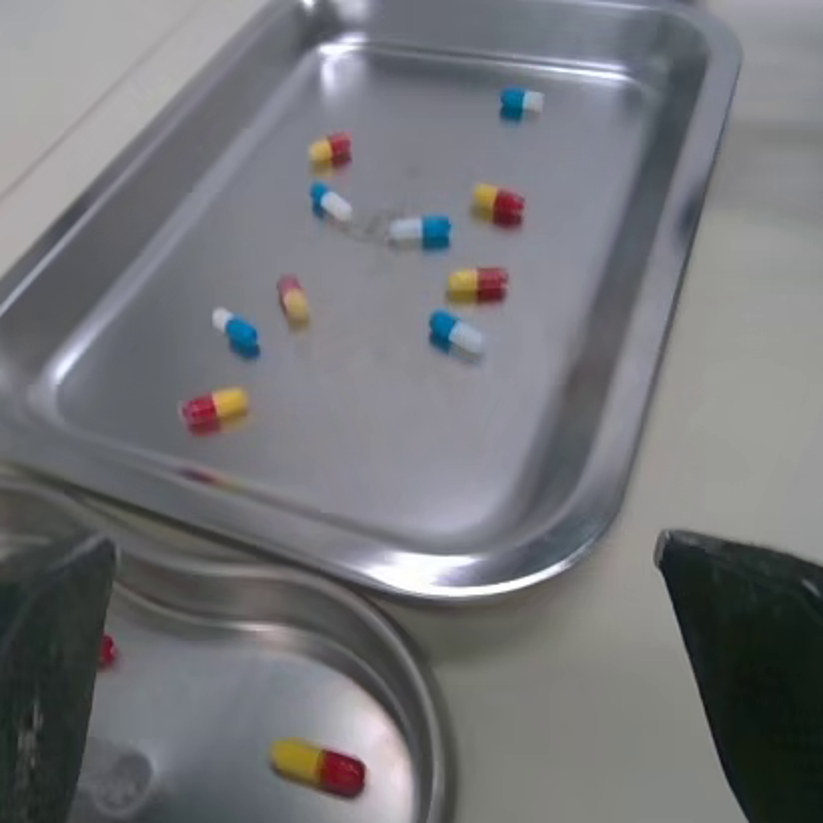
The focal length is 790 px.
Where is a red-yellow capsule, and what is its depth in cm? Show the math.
Location: (317, 765)
Edge pixels: (271, 752), (364, 783)
Span in pixels = √((364 - 271)² + (783 - 752)²) = 98 px
True span ≈ 2.2 cm
Depth = focal length · true span / span in pixels = 790 · 2.2 / 98 = 17.7 cm
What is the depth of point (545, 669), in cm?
18.5
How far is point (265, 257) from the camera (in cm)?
29.6
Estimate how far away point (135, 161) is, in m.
0.30
